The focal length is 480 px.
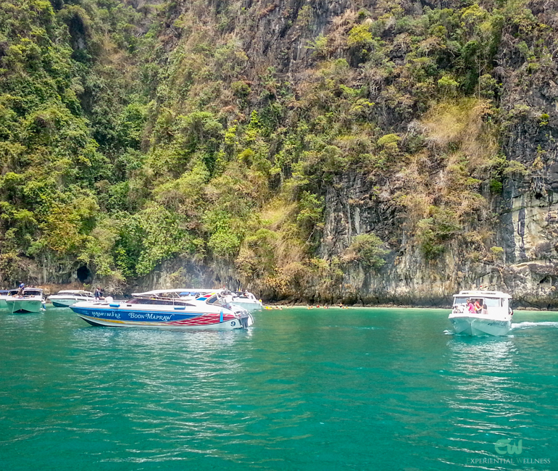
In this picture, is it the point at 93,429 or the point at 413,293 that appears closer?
the point at 93,429

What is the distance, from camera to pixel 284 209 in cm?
5459

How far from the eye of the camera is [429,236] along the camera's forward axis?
4409 centimetres

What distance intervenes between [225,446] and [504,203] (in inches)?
1678

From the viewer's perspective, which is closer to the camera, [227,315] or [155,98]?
[227,315]

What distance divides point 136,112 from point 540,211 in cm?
5432

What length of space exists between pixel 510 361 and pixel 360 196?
32757 millimetres

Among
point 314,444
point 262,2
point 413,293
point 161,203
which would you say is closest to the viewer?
point 314,444

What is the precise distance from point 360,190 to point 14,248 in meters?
37.9

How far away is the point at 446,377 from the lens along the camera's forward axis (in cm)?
1473

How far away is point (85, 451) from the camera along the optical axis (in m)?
8.64

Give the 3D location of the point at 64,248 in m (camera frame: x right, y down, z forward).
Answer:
(-23.59, 1.39, 52.28)

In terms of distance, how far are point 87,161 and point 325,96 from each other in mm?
30587

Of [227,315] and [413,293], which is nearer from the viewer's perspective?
[227,315]

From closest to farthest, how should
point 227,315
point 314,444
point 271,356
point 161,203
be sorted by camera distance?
point 314,444
point 271,356
point 227,315
point 161,203

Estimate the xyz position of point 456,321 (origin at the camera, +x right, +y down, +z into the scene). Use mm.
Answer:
(9186, 4452, 24688)

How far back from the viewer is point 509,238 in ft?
143

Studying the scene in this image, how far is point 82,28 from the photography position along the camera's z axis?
73250mm

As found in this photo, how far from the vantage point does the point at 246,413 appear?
10930 millimetres

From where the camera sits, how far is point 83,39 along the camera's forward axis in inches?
2879

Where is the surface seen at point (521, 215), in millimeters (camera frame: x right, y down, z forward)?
(22048, -1813, 43312)

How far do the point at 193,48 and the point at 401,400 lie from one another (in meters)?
67.9

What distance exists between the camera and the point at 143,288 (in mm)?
55812
